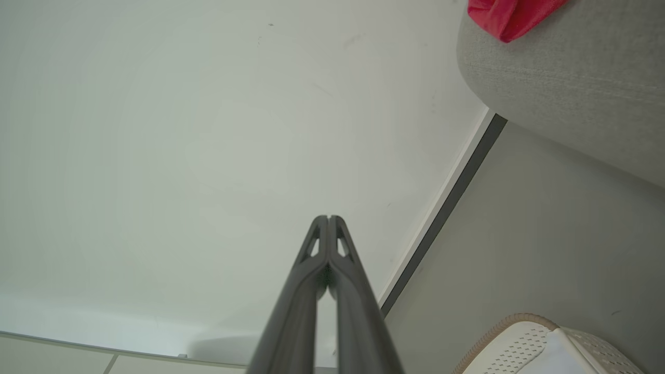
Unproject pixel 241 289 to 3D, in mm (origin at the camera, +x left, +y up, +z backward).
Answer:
(315, -286, -875)

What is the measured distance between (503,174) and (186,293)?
3.393 feet

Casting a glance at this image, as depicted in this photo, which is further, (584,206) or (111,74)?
(111,74)

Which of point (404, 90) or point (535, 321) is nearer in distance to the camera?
point (535, 321)

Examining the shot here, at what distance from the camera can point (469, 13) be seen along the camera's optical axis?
9.14 inches

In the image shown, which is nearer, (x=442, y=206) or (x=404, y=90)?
(x=404, y=90)

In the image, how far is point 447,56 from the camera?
0.54 m

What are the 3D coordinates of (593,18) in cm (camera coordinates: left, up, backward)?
(-17.4, 12.5, -15.4)

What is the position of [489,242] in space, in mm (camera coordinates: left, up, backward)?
(-387, -87, -616)

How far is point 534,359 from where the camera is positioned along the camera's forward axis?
16.43 inches

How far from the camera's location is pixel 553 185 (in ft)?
1.62

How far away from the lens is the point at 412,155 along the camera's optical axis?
0.66 meters

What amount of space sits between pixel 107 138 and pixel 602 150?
85.7 cm

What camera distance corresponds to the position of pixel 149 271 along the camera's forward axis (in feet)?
2.63

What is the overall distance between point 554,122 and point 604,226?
1.026 ft

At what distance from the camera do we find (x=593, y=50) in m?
0.16

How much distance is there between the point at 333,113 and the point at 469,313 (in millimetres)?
596

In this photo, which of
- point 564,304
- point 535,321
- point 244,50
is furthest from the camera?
point 244,50

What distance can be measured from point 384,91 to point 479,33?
30.8 cm

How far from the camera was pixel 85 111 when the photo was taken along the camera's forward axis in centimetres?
54.2

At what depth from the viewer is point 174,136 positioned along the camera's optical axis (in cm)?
58.9

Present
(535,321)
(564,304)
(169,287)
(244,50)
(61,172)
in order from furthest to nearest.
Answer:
(169,287), (61,172), (244,50), (564,304), (535,321)

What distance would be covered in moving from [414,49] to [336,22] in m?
0.17
